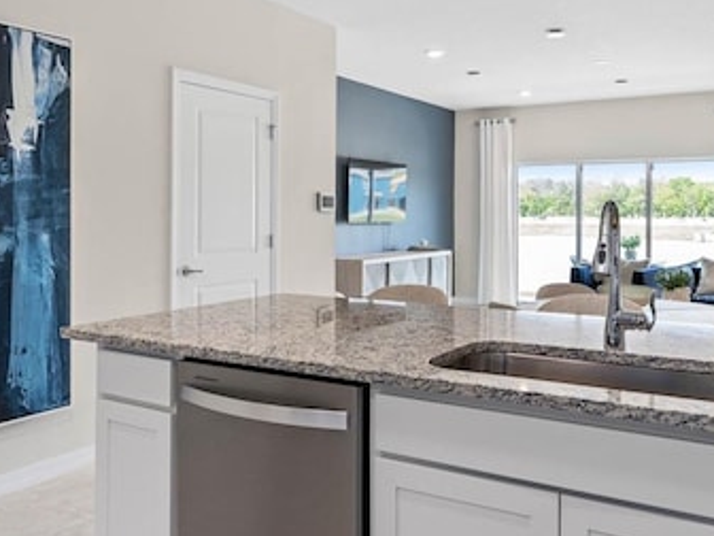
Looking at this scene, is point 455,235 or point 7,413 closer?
point 7,413

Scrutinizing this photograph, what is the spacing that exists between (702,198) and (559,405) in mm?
7224

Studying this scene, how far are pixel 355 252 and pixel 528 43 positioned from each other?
2.80m

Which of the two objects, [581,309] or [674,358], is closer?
[674,358]

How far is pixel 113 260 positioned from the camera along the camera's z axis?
3651 millimetres

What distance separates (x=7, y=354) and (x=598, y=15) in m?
3.95

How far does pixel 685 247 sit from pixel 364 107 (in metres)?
3.89

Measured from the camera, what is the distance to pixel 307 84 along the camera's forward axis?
4.85 meters

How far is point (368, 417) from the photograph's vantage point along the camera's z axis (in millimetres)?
1650

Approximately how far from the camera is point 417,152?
326 inches

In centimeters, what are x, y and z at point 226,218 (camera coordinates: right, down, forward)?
(-77, -30, 428)

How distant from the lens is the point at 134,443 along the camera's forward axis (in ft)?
6.74

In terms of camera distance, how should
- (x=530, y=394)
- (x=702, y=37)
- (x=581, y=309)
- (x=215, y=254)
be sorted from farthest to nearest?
(x=702, y=37) → (x=215, y=254) → (x=581, y=309) → (x=530, y=394)

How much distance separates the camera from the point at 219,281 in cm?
427

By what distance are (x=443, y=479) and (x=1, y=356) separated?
232 cm

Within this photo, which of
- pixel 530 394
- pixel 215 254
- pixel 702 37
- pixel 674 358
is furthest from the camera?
pixel 702 37

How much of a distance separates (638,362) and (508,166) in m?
7.21

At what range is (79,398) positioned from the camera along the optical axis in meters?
3.55

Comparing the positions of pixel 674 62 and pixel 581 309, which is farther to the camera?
pixel 674 62

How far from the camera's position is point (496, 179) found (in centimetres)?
878

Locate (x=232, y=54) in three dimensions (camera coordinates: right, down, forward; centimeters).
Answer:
(-75, -129, 427)

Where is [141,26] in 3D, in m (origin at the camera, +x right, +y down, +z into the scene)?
(-1.11, -1.26, 3.70)

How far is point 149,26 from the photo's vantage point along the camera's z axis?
147 inches
